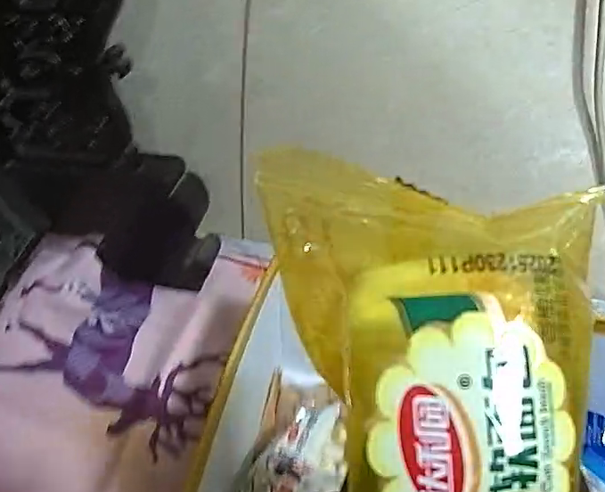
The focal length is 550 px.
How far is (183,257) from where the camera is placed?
0.46 m

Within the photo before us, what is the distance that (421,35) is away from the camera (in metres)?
0.39

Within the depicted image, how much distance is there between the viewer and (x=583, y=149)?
40.8 centimetres

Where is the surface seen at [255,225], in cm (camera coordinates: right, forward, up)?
(-4.6, 53.3, 2.0)

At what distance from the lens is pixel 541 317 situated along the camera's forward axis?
0.09 m

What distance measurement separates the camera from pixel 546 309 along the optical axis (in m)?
0.09

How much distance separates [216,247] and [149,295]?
74mm

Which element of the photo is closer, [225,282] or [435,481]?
[435,481]

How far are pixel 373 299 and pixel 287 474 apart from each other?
21.3 cm

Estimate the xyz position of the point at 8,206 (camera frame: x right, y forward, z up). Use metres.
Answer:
(-0.262, 0.432, 0.042)

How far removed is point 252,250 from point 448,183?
0.637 ft

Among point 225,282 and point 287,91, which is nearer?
point 287,91

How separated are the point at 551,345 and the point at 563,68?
0.36 meters

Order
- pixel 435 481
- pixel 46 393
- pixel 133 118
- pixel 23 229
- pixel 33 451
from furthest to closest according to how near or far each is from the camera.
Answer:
1. pixel 133 118
2. pixel 23 229
3. pixel 46 393
4. pixel 33 451
5. pixel 435 481

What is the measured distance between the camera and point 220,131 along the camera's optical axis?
0.48 meters

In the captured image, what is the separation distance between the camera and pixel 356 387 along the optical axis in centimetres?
8.7

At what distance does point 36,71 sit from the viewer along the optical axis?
0.38m

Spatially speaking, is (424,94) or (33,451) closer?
(33,451)

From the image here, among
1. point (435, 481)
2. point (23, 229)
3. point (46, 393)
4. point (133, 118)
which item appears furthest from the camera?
point (133, 118)

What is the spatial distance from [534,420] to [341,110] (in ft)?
1.27

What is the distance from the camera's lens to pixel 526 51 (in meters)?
0.37

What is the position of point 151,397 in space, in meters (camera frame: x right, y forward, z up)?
(-0.119, 0.394, -0.108)

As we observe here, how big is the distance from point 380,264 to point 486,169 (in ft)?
1.25
